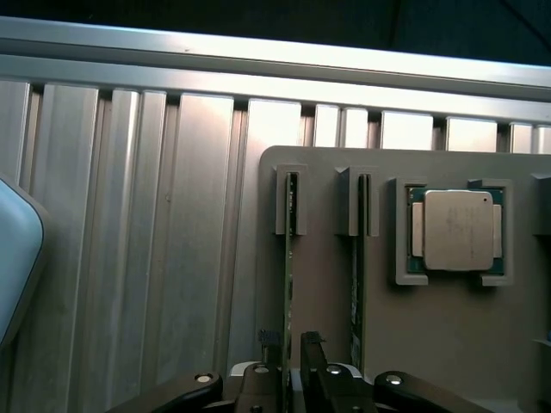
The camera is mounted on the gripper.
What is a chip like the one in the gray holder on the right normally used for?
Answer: It is a processor, which carries out a computer's instructions and calculations.
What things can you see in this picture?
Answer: I can see a computer processor, two upright green circuit boards in a gray holder, a ridged metal surface, part of a light blue object, and a black gripper.
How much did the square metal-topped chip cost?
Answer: I can't tell from the photo.
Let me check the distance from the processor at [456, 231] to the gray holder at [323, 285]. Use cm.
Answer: Around 7.6 cm
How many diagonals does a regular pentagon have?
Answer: Five diagonals.
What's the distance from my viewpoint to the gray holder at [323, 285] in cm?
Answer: Around 18.9 cm
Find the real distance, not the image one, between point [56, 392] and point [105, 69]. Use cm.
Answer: Around 18.7 cm
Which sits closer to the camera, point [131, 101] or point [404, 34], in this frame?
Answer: Point [131, 101]
